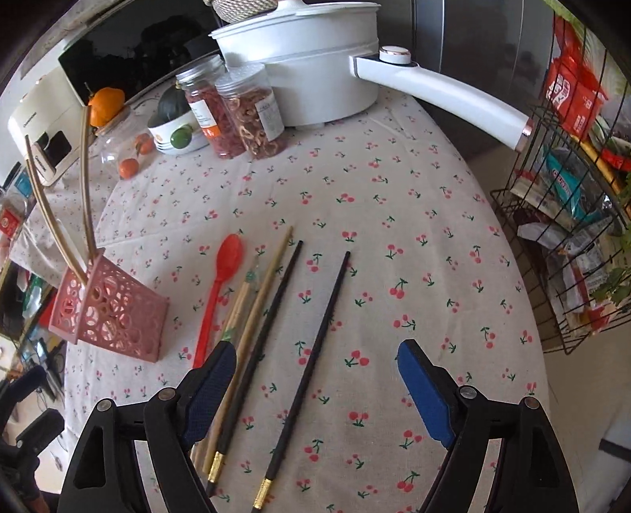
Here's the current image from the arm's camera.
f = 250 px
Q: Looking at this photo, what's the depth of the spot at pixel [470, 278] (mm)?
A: Around 181 millimeters.
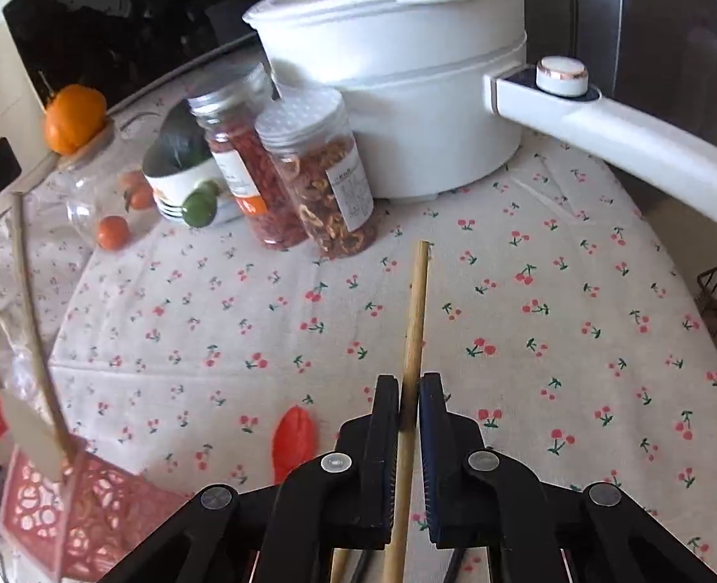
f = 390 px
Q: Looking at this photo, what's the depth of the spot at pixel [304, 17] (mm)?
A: Around 201 millimeters.
